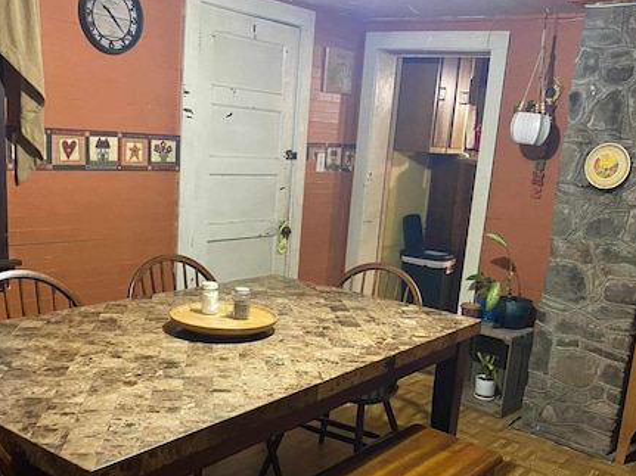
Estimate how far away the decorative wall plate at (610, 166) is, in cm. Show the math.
Edges: (583, 165), (632, 165)
Actual size ≈ 23.1 cm
Apparent size = 632 − 583 = 49 px
Focal length ≈ 700 px
Depth = focal length × actual size ÷ apparent size = 700 × 23.1 ÷ 49 = 330.0 cm
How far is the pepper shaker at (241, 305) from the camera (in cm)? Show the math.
Edges: (242, 285), (241, 320)
Actual size ≈ 11.0 cm
Apparent size = √((242 − 241)² + (320 − 285)²) = 35 px
Depth = focal length × actual size ÷ apparent size = 700 × 11.0 ÷ 35 = 220.0 cm
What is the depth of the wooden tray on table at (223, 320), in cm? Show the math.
Edges: (169, 320), (278, 321)
Actual size ≈ 34.0 cm
Apparent size = √((278 − 169)² + (321 − 320)²) = 109 px
Depth = focal length × actual size ÷ apparent size = 700 × 34.0 ÷ 109 = 218.3 cm
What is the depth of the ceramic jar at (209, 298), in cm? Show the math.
Edges: (210, 280), (209, 314)
Actual size ≈ 11.1 cm
Apparent size = √((210 − 209)² + (314 − 280)²) = 34 px
Depth = focal length × actual size ÷ apparent size = 700 × 11.1 ÷ 34 = 228.5 cm
